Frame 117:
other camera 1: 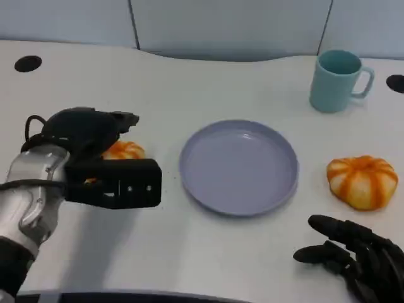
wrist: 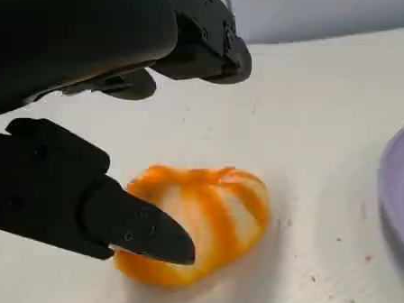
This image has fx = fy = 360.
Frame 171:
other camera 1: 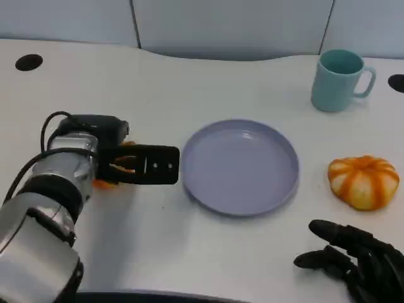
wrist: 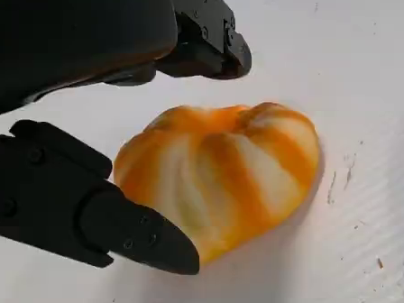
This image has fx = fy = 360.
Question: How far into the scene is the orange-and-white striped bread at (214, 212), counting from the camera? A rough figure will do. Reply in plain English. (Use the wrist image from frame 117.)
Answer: The orange-and-white striped bread at (214, 212) sits about 21 centimeters away.

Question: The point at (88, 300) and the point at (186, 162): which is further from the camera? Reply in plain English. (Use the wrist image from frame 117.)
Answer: The farther one is the point at (186, 162).

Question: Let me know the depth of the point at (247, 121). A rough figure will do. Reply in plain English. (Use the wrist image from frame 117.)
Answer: Around 35 centimeters.

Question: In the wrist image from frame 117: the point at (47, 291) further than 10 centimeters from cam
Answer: Yes.

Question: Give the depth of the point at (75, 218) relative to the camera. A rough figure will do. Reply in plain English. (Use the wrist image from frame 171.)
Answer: Roughly 9 centimeters from the viewpoint.

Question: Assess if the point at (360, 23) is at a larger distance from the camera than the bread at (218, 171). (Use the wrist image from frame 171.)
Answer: Yes.

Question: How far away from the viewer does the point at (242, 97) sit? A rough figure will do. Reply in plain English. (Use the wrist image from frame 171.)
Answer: Its depth is about 25 centimeters.

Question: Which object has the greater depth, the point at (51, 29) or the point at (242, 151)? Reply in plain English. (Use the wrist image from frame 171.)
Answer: The point at (242, 151), it's more distant.

